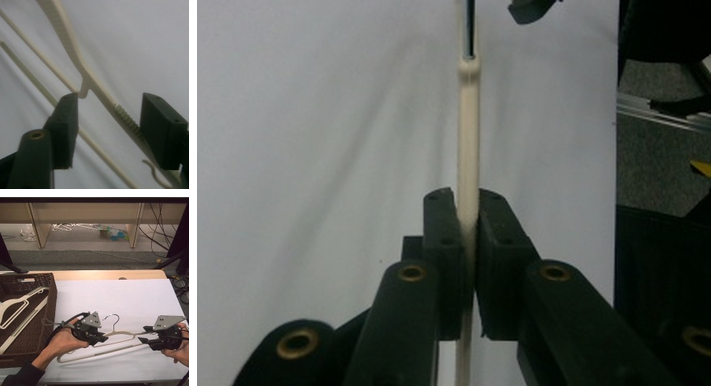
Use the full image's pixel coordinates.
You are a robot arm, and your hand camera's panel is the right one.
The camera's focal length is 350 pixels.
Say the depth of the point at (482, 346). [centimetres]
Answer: 20.0 cm
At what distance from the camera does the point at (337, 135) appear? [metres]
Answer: 0.253 m
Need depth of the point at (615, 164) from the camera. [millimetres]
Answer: 272 mm
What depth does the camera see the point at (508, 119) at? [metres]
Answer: 0.280 m
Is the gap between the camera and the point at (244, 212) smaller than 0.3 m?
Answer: yes
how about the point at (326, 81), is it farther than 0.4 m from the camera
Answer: no
